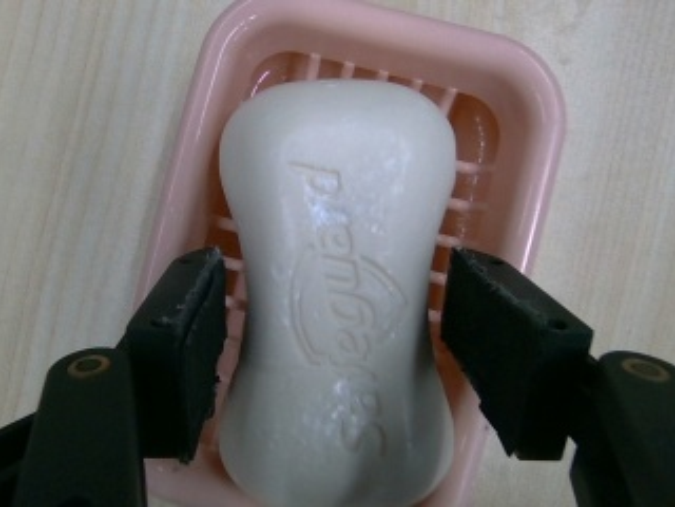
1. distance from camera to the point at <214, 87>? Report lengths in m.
0.105m
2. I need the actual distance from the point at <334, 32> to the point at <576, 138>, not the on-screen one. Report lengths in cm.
7.8cm
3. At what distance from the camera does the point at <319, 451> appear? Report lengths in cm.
7.9cm
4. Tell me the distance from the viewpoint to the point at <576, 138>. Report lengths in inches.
5.4in
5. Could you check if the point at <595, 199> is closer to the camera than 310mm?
yes
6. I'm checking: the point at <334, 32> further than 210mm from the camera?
no
